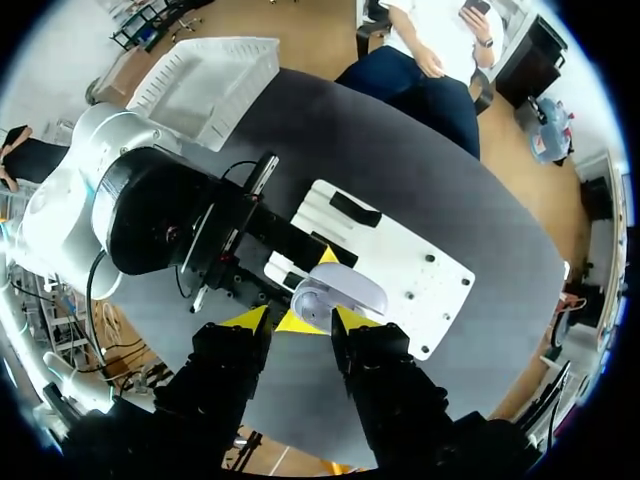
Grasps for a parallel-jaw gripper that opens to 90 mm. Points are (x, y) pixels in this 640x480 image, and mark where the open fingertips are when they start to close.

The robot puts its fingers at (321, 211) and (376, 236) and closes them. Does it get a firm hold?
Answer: No

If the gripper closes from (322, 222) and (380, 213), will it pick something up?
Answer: No

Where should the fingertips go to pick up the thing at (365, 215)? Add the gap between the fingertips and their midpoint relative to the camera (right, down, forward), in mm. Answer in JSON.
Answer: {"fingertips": [[323, 199], [382, 226]], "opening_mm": 88, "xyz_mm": [61, -27, 281]}

